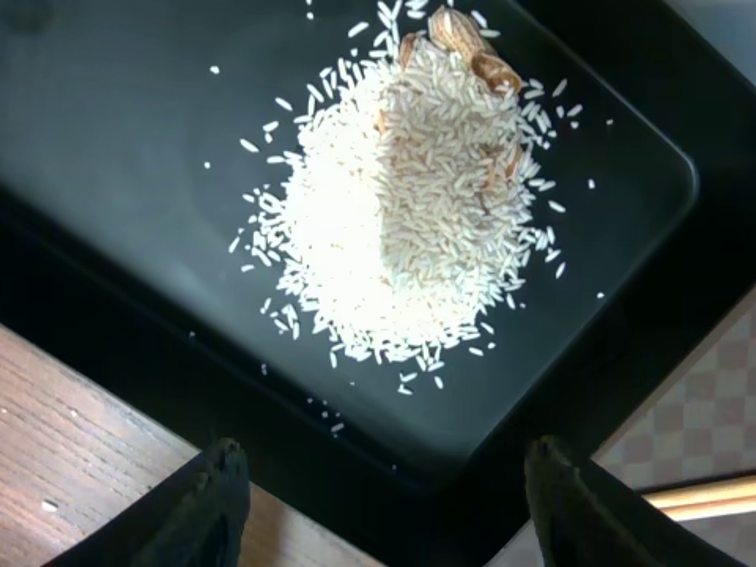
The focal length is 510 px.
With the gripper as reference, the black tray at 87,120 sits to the left.
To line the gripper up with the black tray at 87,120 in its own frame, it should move 4.1 in left and 1.8 in up.
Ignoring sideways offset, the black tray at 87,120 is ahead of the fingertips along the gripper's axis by 4.5 in.
